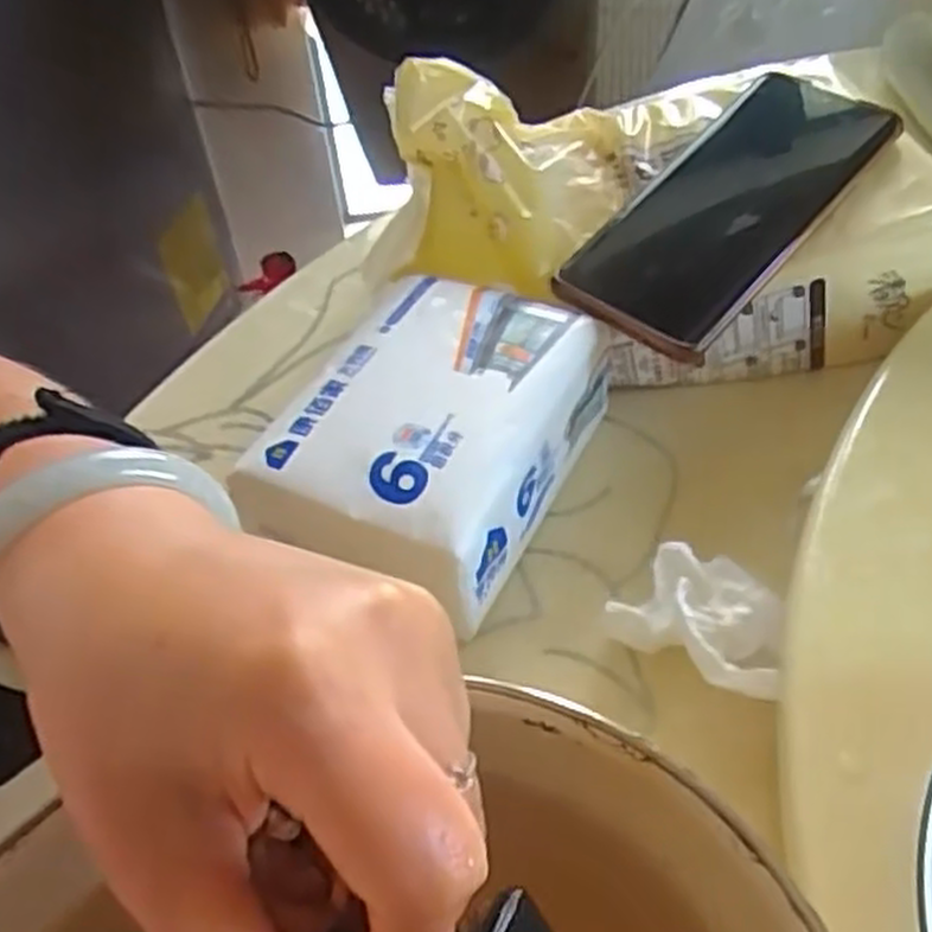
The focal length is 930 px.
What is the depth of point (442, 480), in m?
0.330
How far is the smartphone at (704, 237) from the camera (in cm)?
40.4
